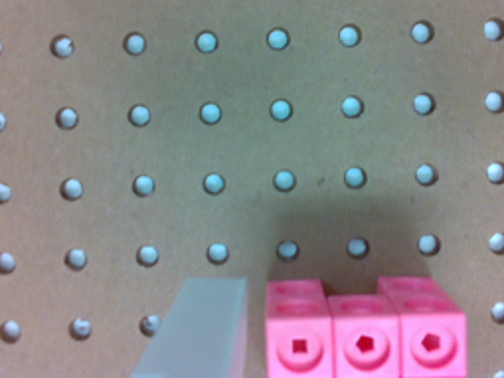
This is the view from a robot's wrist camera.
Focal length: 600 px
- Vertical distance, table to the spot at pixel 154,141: 0.0 centimetres
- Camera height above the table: 21.6 centimetres
